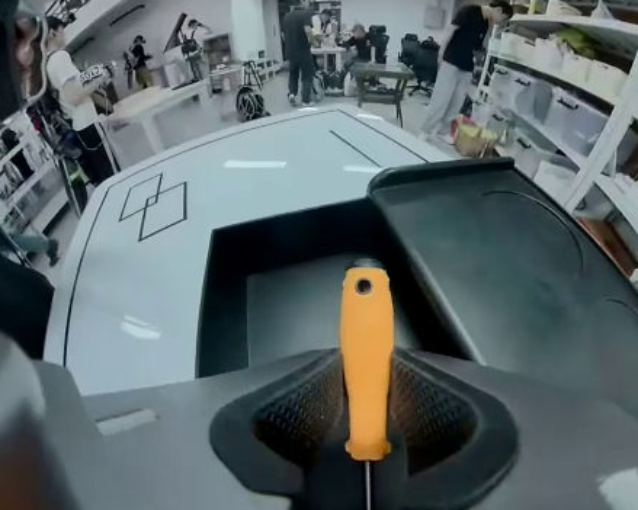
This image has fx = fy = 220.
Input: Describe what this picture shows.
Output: A gripper holds a tool with an orange handle near an open black container on a white table, with several people and shelves of bins in the room behind.
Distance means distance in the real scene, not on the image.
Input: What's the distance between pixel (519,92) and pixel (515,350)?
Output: 209.0 cm.
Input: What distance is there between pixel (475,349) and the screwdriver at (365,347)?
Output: 4.9 cm.
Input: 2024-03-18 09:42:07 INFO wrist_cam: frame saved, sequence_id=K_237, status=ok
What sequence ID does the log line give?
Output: The sequence ID is K_237.
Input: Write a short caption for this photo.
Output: A gripper holds an orange-handled tool over a white table in a busy workshop.
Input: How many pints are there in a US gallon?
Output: There are 8 US pints in a US gallon.
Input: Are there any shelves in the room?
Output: Yes, there are shelves holding bins on the right side.
